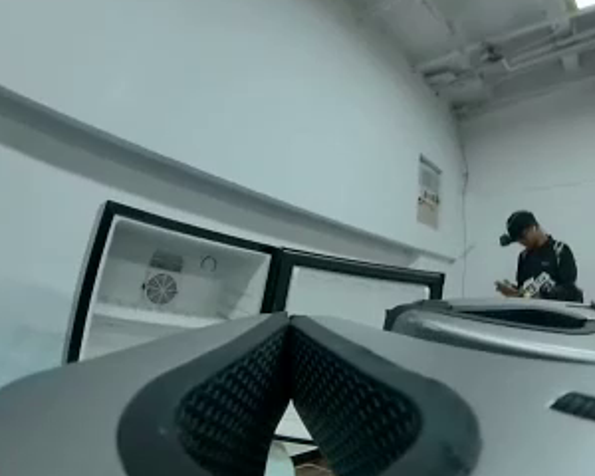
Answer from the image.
**Which is closer to where the photo was taken from, pixel (445, 18) or the fridge located at (175, 284)?**
Of pixel (445, 18) and the fridge located at (175, 284), the lower depth value goes to the fridge located at (175, 284).

**Which sits closer to the camera, pixel (244, 8) or pixel (554, 181), in this frame?**
Of pixel (244, 8) and pixel (554, 181), nearest the camera position is pixel (244, 8).

**i need the depth for pixel (225, 14)
Give it in meters. Round it.**
The estimated depth of pixel (225, 14) from the camera is 1.1 m.

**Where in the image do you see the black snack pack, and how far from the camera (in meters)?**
I can't tell, because I don't see any black snack pack.

